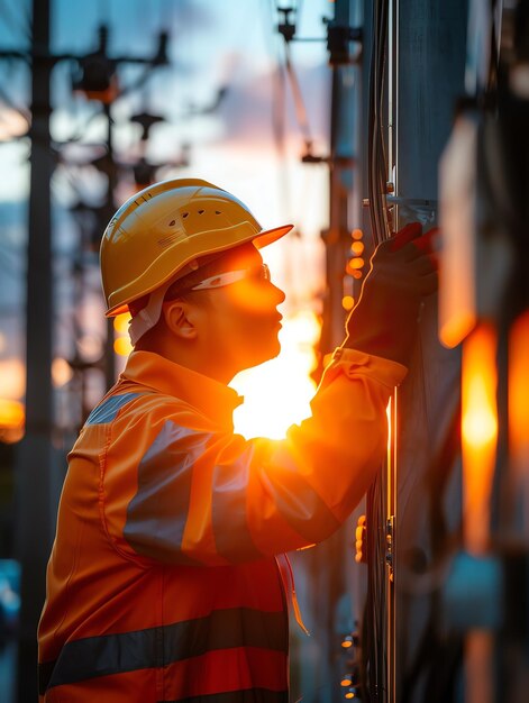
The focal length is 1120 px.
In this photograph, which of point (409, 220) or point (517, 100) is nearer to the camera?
point (517, 100)

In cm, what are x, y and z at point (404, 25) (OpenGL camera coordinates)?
(30, 69, -236)

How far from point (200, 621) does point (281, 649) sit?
10.2 inches

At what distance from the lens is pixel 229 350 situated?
8.98 ft

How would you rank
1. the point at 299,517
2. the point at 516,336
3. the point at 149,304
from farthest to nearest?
the point at 149,304
the point at 299,517
the point at 516,336

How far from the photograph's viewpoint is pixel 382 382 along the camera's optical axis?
2260mm

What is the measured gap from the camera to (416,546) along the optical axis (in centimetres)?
223

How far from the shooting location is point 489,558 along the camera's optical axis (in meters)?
1.33

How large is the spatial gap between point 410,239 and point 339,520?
59 cm

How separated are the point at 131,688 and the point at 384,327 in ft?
3.23

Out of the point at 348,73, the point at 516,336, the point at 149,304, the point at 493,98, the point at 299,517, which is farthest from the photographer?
the point at 348,73

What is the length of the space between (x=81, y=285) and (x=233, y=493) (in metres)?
24.6

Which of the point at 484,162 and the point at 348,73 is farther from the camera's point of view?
the point at 348,73

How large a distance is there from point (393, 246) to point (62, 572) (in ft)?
3.67

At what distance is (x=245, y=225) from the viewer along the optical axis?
2936 millimetres

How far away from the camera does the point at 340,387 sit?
2.26 m

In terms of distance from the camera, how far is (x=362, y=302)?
2.33 m

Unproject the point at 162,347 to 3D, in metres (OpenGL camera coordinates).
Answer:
(-0.26, 0.01, -2.83)

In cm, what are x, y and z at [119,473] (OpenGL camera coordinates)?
(-31, -26, -240)

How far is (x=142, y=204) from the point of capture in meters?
3.02

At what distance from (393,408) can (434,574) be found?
0.43 meters

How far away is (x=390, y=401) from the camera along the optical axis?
2566mm
